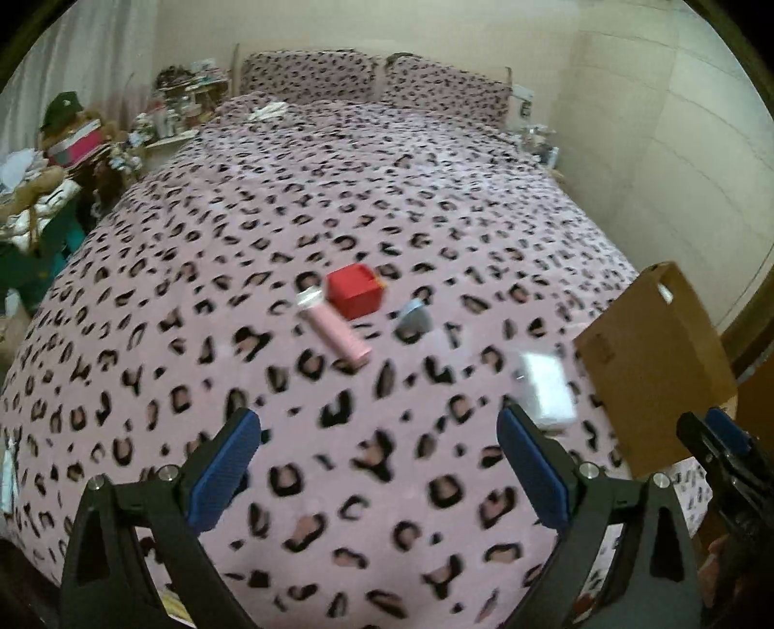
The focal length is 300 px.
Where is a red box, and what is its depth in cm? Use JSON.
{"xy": [356, 291], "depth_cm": 32.7}
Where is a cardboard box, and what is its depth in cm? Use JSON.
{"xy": [632, 352], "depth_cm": 26.0}
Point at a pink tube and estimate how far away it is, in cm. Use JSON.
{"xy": [329, 324], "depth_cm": 31.2}
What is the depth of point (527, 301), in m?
0.397
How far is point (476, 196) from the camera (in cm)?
61.6
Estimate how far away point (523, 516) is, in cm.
22.9
